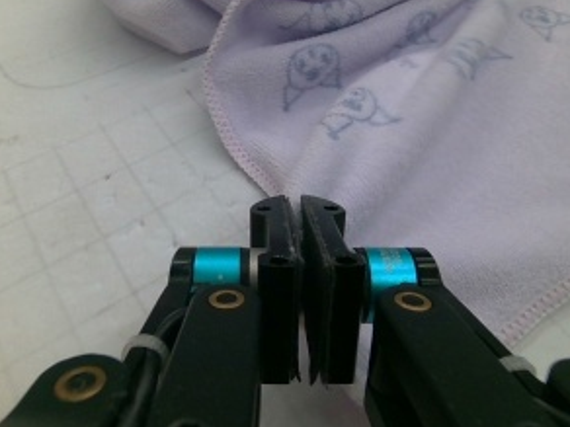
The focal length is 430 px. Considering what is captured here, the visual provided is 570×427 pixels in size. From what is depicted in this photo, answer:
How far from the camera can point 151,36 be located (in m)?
0.187

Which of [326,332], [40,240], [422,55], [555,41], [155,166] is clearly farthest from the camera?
[555,41]

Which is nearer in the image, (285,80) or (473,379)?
(473,379)

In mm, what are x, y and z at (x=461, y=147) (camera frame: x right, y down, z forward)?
(64, -24, 160)

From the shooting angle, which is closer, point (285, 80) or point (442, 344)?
point (442, 344)

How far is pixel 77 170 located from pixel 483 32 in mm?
177

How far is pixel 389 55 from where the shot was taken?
0.583 feet

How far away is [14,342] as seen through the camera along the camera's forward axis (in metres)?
0.116

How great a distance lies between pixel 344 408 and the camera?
0.365ft

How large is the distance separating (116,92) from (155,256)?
0.085m

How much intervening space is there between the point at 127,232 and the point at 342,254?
87 millimetres

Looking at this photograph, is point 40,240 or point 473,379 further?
point 40,240

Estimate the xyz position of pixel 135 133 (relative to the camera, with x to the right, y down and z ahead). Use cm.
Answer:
(-6.0, -3.2, 16.5)

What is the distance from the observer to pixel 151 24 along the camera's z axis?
0.585 ft

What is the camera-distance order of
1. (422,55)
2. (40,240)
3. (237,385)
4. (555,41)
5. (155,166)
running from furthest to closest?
(555,41) → (422,55) → (155,166) → (40,240) → (237,385)

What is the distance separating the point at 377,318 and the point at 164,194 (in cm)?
9.9

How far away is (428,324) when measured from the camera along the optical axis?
67mm

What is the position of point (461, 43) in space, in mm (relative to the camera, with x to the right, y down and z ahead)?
(72, -70, 180)

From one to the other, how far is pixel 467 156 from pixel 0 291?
0.533ft

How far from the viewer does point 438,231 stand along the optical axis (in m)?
0.131

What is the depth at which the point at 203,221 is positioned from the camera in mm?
144

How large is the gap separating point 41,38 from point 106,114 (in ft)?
0.224

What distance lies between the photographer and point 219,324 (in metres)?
0.064
